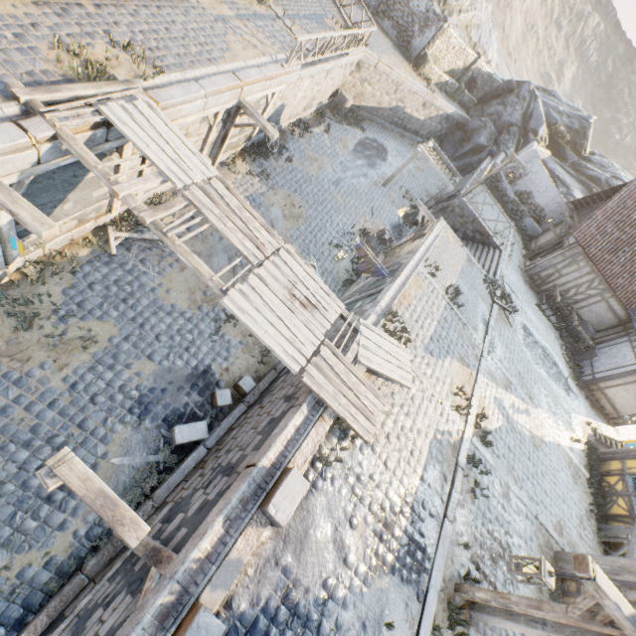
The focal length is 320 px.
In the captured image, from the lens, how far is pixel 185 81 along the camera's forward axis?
26.7ft

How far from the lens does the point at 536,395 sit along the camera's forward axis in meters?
12.9

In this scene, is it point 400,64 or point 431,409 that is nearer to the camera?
point 431,409

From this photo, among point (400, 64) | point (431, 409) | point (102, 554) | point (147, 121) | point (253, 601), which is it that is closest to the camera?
point (253, 601)

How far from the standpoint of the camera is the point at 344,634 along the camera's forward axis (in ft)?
16.3

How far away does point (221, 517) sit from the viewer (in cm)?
458

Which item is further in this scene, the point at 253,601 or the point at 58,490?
the point at 58,490

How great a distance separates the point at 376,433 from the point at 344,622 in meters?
3.15

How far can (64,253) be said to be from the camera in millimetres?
7801

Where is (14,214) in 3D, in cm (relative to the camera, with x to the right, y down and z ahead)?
(-444, -152, 465)

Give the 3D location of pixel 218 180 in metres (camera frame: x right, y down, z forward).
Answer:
(-2.22, -3.06, 7.07)

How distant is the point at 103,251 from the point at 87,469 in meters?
6.39

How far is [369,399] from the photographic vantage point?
7.02 m

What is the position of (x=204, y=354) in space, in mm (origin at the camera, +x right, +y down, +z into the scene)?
(-3192, 1018, 8922)

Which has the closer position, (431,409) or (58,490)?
(58,490)

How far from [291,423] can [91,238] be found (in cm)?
714

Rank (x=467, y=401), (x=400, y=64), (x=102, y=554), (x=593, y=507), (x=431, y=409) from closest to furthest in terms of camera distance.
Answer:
(x=102, y=554) → (x=431, y=409) → (x=467, y=401) → (x=593, y=507) → (x=400, y=64)

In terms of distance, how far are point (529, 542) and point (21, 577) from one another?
37.5 ft

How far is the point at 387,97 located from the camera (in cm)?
2236

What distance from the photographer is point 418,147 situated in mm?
18125

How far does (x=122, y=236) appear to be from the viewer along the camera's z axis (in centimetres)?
874

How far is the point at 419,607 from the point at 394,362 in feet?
15.8

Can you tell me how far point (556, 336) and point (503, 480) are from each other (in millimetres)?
12135
